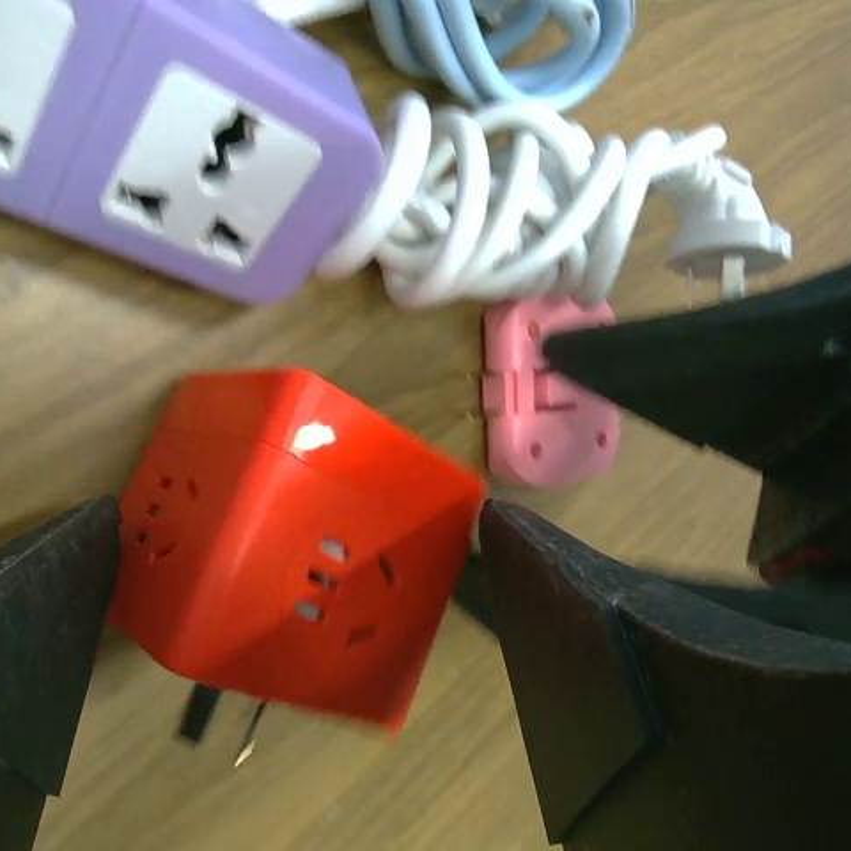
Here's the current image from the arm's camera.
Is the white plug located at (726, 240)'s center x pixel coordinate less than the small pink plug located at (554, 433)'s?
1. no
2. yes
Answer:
1
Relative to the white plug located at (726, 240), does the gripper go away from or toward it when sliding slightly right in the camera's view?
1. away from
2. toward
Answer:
2
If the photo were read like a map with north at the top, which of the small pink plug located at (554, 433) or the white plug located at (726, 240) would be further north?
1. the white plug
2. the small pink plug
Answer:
1
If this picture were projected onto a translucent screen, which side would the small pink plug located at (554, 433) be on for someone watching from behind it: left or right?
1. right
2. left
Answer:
2
